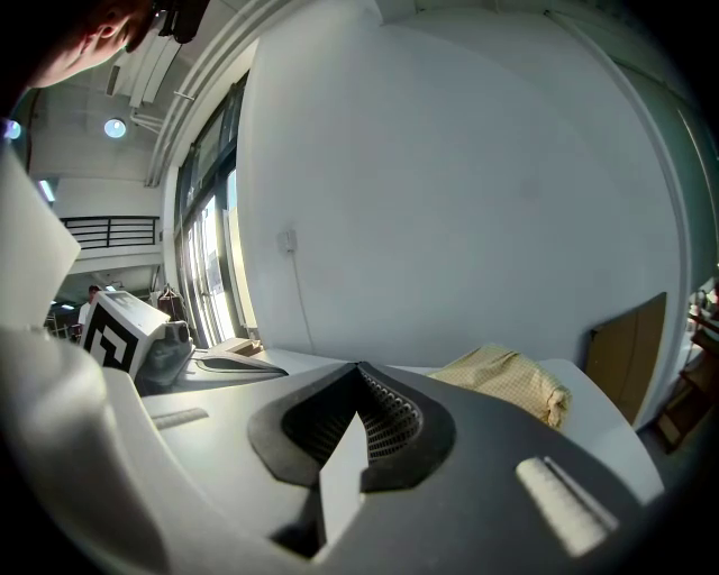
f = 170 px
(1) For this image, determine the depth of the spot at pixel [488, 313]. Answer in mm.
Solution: Roughly 435 mm from the viewpoint.
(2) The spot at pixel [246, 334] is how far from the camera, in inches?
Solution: 61.3 in.
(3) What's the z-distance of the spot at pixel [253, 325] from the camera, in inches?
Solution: Estimated at 58.4 in.
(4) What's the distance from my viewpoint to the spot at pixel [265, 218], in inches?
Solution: That's 29.7 in.
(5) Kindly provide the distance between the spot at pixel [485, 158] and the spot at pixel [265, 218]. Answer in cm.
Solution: It's about 93.4 cm.
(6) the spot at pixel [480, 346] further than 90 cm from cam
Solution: nope
